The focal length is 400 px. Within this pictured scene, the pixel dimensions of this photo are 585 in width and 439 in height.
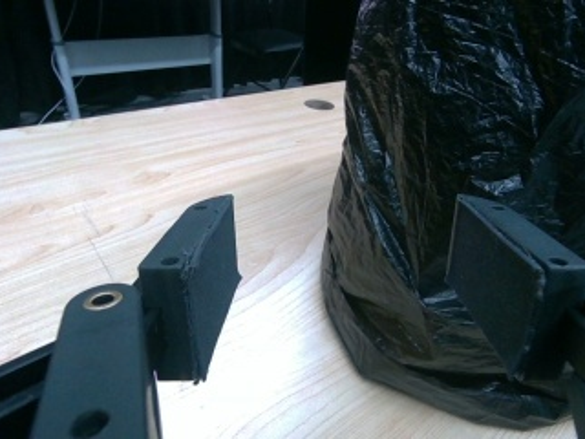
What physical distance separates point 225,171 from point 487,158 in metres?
0.328

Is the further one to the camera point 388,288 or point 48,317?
point 48,317

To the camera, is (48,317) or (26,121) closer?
(48,317)

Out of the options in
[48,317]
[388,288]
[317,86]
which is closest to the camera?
[388,288]

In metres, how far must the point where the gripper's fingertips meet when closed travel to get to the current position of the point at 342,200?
0.137

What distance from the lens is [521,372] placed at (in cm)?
7.5

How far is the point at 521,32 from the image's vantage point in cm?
13.8

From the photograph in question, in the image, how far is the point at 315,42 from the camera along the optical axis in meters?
1.628

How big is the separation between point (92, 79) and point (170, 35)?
1.513ft

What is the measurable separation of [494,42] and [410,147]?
5.2cm

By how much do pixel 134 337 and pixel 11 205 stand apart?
0.374m

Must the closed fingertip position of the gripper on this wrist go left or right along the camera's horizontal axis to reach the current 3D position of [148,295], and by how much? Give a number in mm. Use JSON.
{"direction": "left", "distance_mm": 42}

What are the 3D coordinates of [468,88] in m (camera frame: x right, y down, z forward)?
(0.070, -0.052, 0.154)

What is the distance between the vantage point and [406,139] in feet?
0.592

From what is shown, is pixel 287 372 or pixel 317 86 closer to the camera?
pixel 287 372

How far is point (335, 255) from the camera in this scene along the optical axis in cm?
25.1

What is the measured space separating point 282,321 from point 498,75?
201 mm

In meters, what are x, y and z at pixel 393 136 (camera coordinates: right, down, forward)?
(0.050, -0.041, 0.193)

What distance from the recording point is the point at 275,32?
2.160 metres

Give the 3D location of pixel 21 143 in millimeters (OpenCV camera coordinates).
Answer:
(-301, -84, 454)

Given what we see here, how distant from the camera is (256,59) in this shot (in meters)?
2.429

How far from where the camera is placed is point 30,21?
1.789 meters

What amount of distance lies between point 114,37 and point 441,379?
2.225 meters

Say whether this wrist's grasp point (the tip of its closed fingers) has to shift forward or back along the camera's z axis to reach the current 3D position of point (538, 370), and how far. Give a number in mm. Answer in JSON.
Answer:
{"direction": "back", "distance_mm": 36}

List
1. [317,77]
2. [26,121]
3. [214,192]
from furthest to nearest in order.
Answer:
1. [26,121]
2. [317,77]
3. [214,192]

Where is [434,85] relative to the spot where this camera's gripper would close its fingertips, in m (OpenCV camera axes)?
(0.044, -0.059, 0.052)

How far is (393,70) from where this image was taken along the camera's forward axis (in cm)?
18.3
